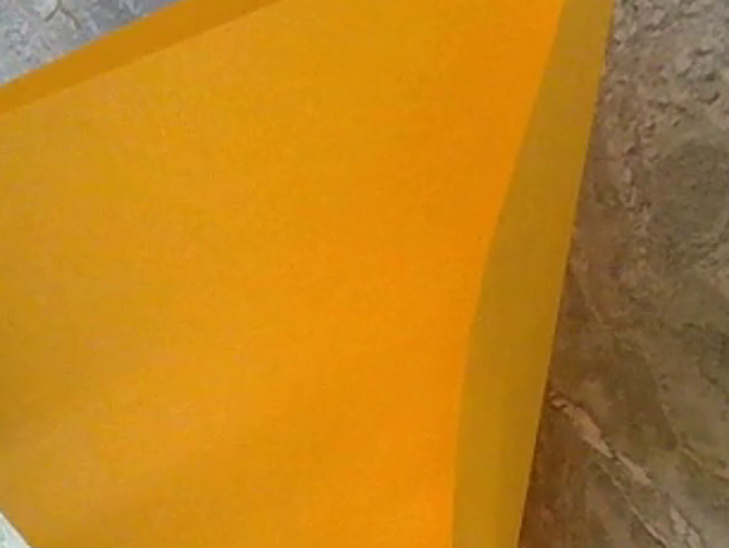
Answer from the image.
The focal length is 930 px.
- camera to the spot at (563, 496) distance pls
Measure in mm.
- About 125 mm.
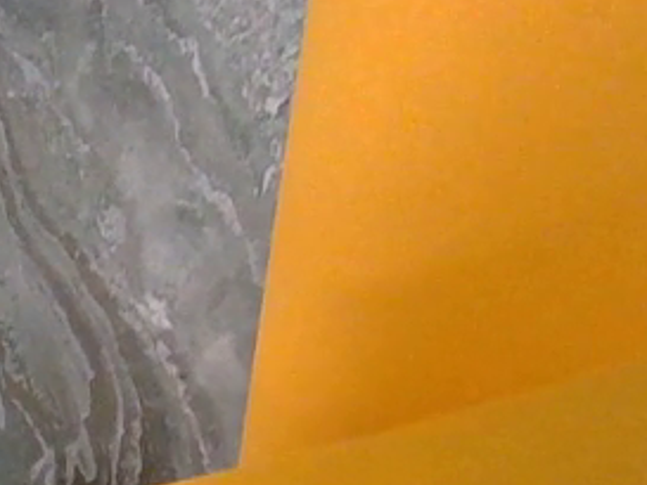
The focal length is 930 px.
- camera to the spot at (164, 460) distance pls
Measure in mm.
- About 130 mm.
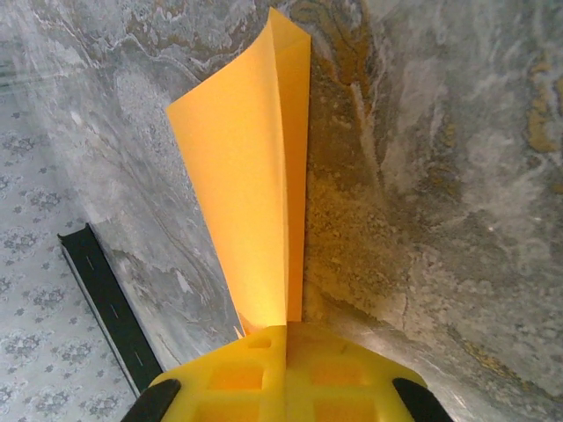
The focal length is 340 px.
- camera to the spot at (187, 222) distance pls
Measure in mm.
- About 180 mm.
